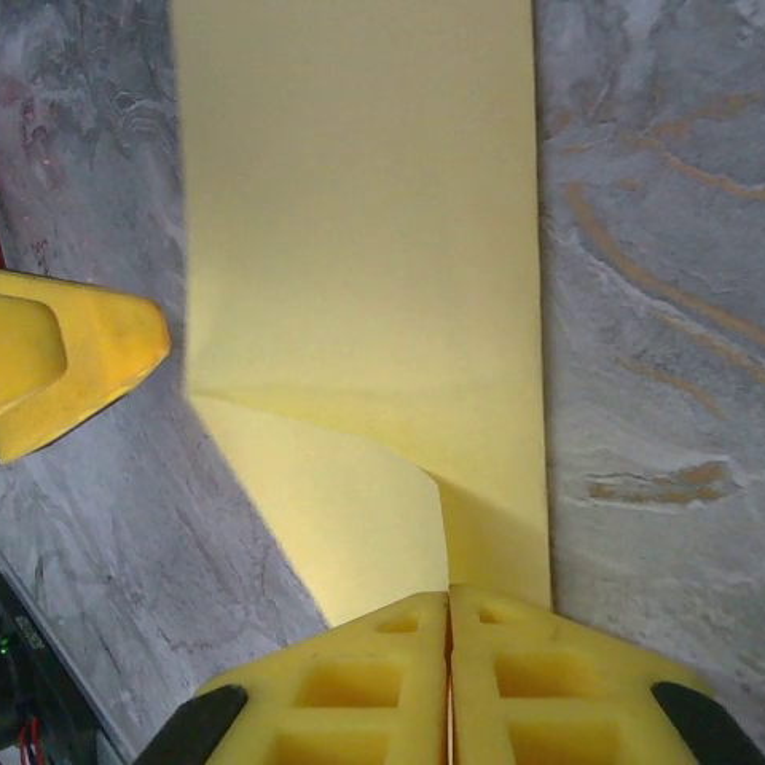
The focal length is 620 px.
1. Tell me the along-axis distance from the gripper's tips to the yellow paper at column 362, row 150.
It's 0.073 m.
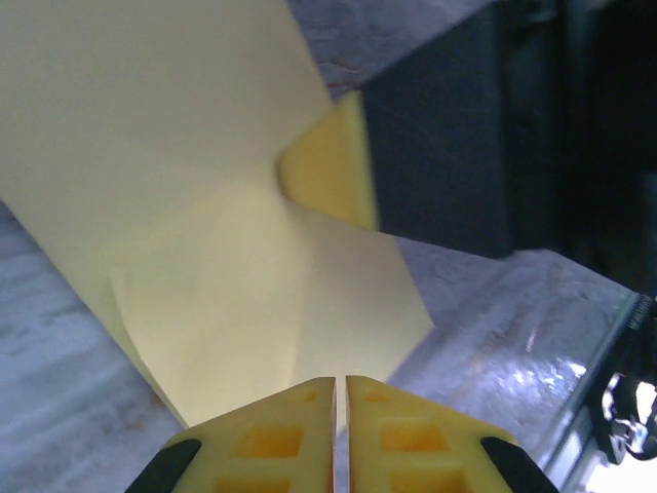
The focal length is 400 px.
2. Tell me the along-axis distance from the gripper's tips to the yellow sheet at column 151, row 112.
It's 0.042 m.
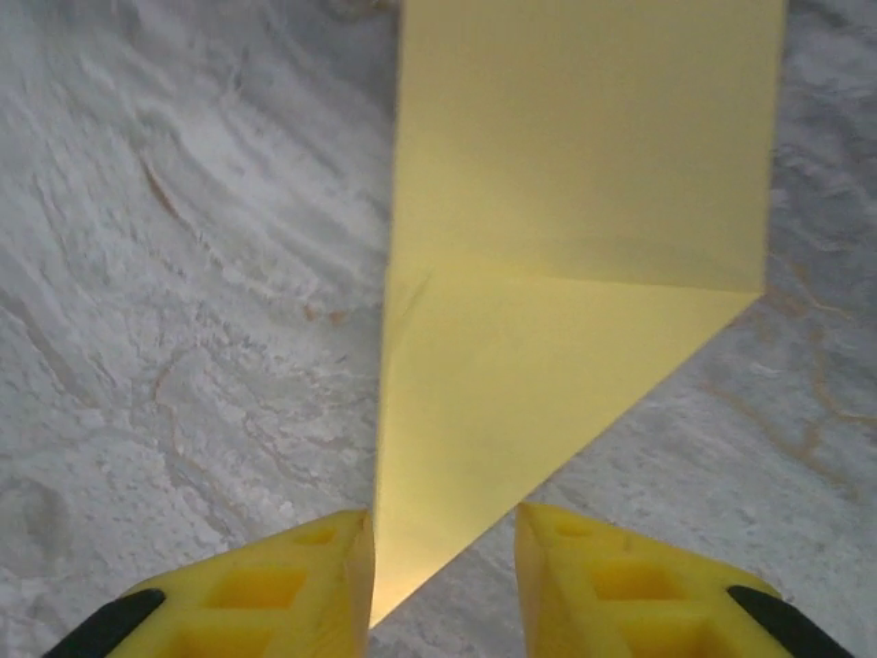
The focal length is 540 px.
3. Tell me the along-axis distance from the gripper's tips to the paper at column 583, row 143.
It's 0.070 m.
